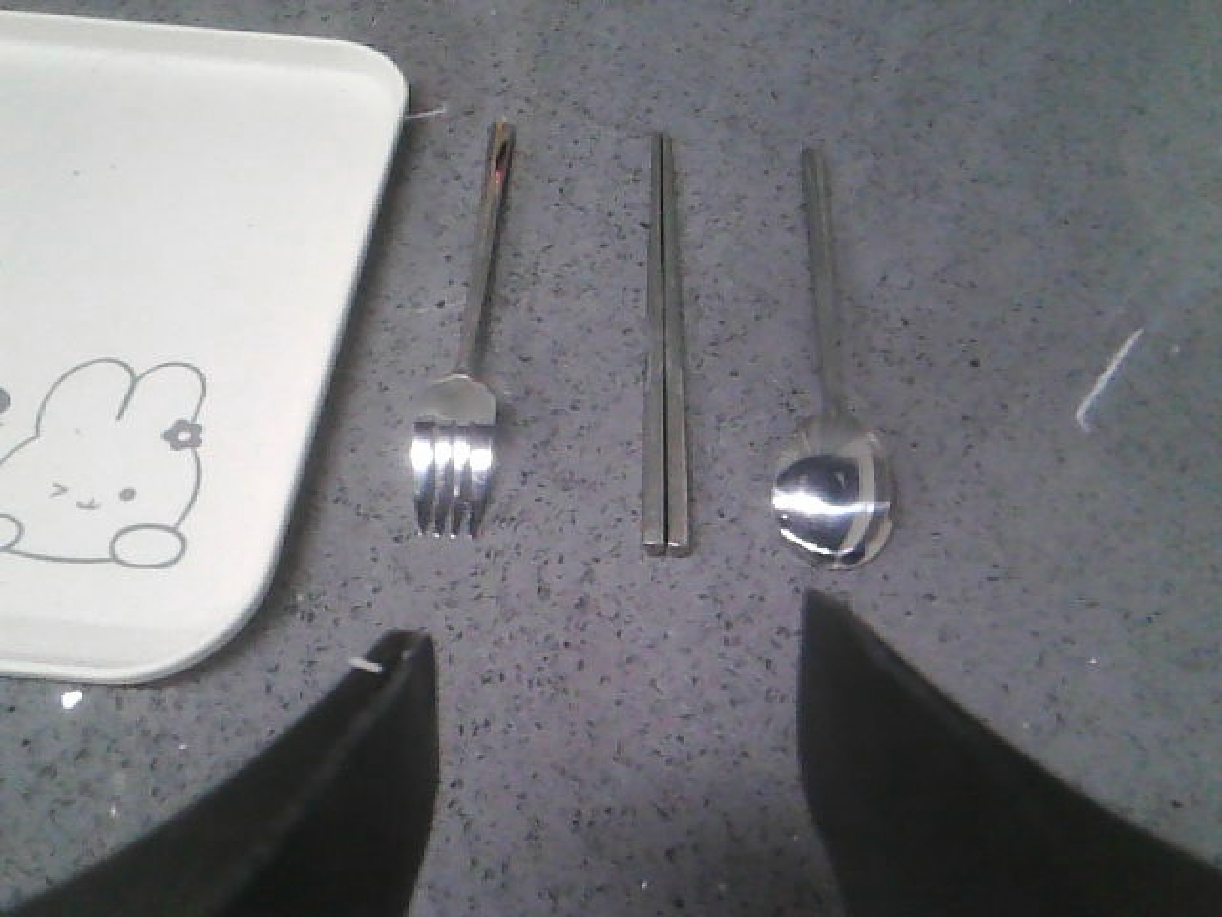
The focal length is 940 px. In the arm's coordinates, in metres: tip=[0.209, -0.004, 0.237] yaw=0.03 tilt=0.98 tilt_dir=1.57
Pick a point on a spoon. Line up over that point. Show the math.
Spoon: at (833, 488)
Where the gripper would land: (614, 895)
Error right in the picture ≈ 0.069 m
Error up in the picture ≈ 0.112 m
Picture right, in the arm's axes = (cos(yaw), sin(yaw)) = (cos(0.03), sin(0.03)) = (1.000, 0.030)
Picture up, in the arm's axes = (-sin(yaw), cos(yaw)) = (-0.030, 1.000)
Move = error right × picture right + error up × picture up = 0.069 × (1.000, 0.030) + 0.112 × (-0.030, 1.000) = (0.066, 0.114) m
Target = tip + move = (0.209, -0.004) + (0.066, 0.114) = (0.275, 0.110) m
Length of the move = √(0.066² + 0.114²) = 0.132 m
Lined up already (within 0.02 m)? 0.132 ≥ 0.02, so no
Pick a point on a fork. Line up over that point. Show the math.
Fork: at (451, 457)
Where the gripper would land: (614, 895)
Error right in the picture ≈ -0.047 m
Error up in the picture ≈ 0.121 m
Picture right, in the arm's axes = (cos(yaw), sin(yaw)) = (cos(0.03), sin(0.03)) = (1.000, 0.030)
Picture up, in the arm's axes = (-sin(yaw), cos(yaw)) = (-0.030, 1.000)
Move = error right × picture right + error up × picture up = -0.047 × (1.000, 0.030) + 0.121 × (-0.030, 1.000) = (-0.051, 0.120) m
Target = tip + move = (0.209, -0.004) + (-0.051, 0.120) = (0.158, 0.116) m
Length of the move = √((-0.051)² + 0.120²) = 0.130 m
Lined up already (within 0.02 m)? 0.130 ≥ 0.02, so no
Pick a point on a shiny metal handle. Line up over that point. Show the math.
Shiny metal handle: at (821, 239)
Where the gripper would land: (614, 895)
Error right in the picture ≈ 0.082 m
Error up in the picture ≈ 0.220 m
Picture right, in the arm's axes = (cos(yaw), sin(yaw)) = (cos(0.03), sin(0.03)) = (1.000, 0.030)
Picture up, in the arm's axes = (-sin(yaw), cos(yaw)) = (-0.030, 1.000)
Move = error right × picture right + error up × picture up = 0.082 × (1.000, 0.030) + 0.220 × (-0.030, 1.000) = (0.075, 0.222) m
Target = tip + move = (0.209, -0.004) + (0.075, 0.222) = (0.284, 0.218) m
Length of the move = √(0.075² + 0.222²) = 0.234 m
Lined up already (within 0.02 m)? 0.234 ≥ 0.02, so no
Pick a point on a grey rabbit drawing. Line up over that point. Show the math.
Grey rabbit drawing: at (100, 488)
Where the gripper would land: (614, 895)
Error right in the picture ≈ -0.148 m
Error up in the picture ≈ 0.108 m
Picture right, in the arm's axes = (cos(yaw), sin(yaw)) = (cos(0.03), sin(0.03)) = (1.000, 0.030)
Picture up, in the arm's axes = (-sin(yaw), cos(yaw)) = (-0.030, 1.000)
Move = error right × picture right + error up × picture up = -0.148 × (1.000, 0.030) + 0.108 × (-0.030, 1.000) = (-0.151, 0.104) m
Target = tip + move = (0.209, -0.004) + (-0.151, 0.104) = (0.058, 0.100) m
Length of the move = √((-0.151)² + 0.104²) = 0.183 m
Lined up already (within 0.02 m)? 0.183 ≥ 0.02, so no
